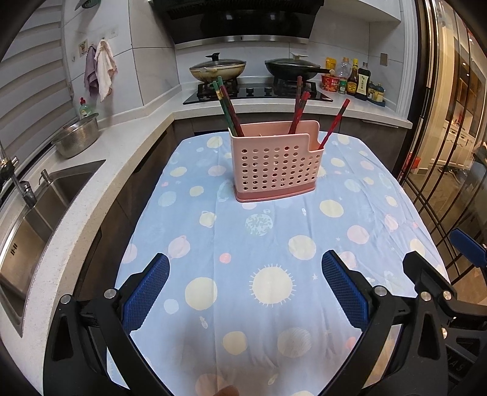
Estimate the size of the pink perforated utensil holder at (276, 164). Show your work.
Real span ≈ 16.0 cm
Edge pixels: (275, 121), (281, 197)
Span in pixels = √((281 - 275)² + (197 - 121)²) = 76 px
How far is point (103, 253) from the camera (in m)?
0.336
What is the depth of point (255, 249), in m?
0.310
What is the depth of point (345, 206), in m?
0.368
